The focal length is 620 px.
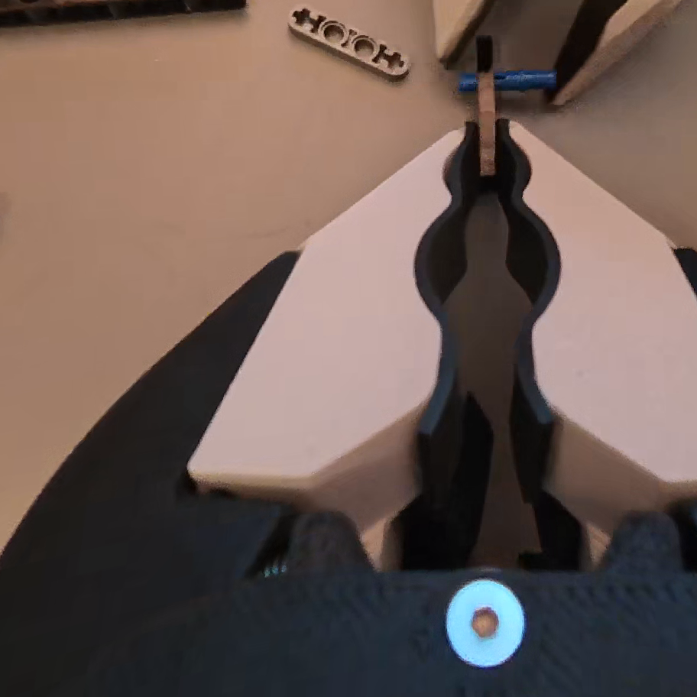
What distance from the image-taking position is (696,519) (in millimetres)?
60

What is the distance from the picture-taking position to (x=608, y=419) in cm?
6.9

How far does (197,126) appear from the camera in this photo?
144 millimetres

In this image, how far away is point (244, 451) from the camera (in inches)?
2.96

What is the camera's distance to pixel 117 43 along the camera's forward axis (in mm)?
144

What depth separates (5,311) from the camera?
14.5 cm

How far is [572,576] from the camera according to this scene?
0.055 meters

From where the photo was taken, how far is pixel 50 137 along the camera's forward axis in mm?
145

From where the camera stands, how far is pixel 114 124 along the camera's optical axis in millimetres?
145

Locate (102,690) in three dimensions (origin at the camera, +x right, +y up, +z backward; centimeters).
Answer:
(-1.6, -2.3, -5.8)
